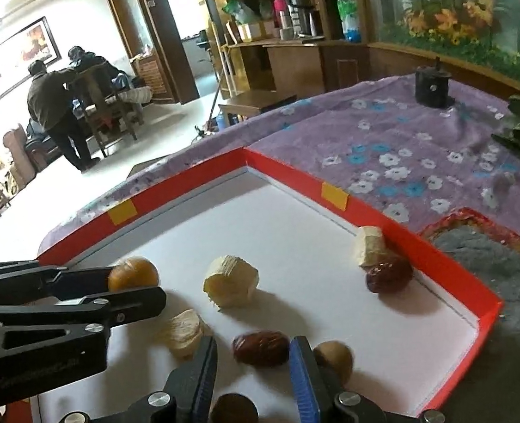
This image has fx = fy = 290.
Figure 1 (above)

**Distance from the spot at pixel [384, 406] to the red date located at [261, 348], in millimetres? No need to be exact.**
approx. 65 mm

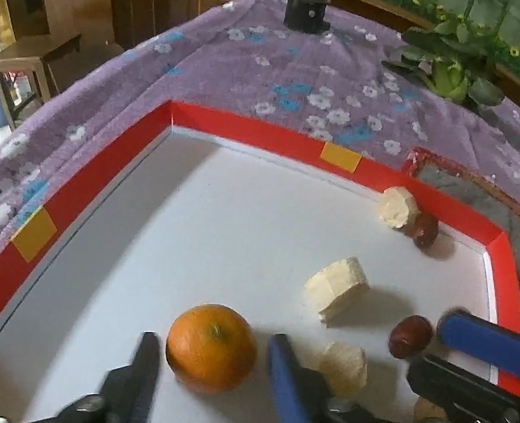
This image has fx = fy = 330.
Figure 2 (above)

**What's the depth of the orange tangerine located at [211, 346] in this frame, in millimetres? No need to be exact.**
approx. 97 mm

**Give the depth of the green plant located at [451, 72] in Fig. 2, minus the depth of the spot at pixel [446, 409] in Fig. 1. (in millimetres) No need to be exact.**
275 mm

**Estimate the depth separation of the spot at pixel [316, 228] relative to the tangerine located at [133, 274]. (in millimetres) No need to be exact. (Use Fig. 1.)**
approx. 47 mm

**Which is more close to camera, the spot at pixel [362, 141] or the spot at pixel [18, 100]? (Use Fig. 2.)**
the spot at pixel [362, 141]

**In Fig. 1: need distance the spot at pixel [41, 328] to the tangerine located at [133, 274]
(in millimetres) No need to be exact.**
approx. 83 mm

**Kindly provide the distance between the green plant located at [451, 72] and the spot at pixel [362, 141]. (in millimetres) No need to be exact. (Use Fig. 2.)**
approx. 240 mm

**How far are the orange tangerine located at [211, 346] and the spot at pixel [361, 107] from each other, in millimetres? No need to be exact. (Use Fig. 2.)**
approx. 290 mm

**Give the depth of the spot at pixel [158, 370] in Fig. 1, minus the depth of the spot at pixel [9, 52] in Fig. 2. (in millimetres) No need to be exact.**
-846 mm

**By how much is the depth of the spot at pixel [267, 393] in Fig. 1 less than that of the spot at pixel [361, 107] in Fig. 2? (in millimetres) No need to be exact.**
202 mm

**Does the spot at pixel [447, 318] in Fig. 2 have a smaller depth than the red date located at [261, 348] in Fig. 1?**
no

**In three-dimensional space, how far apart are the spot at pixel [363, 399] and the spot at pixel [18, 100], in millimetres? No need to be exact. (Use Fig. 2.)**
approx. 1842 mm

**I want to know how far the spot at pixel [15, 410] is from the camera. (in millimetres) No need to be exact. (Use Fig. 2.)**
approx. 88 mm

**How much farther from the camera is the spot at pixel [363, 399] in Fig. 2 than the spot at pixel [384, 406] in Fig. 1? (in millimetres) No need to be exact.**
23 mm

